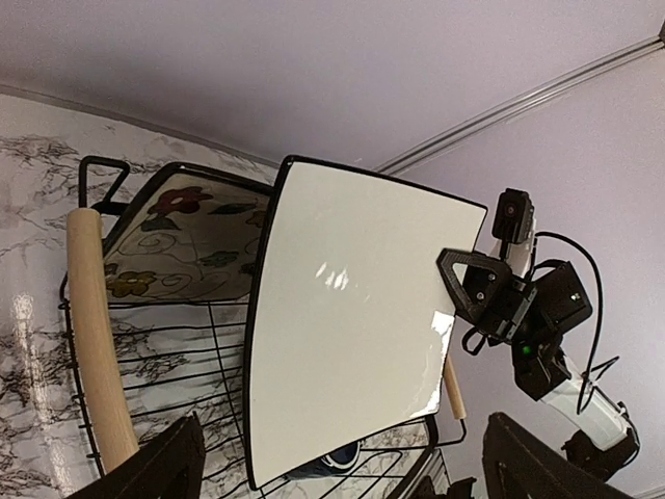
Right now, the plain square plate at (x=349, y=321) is 5.3 inches from the gripper tips.
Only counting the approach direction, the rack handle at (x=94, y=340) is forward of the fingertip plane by 1.3 inches.
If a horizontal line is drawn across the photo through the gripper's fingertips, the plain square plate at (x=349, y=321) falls above it.
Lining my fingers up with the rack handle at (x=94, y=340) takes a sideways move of 4.1 inches left.
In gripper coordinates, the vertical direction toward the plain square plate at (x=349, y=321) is down.
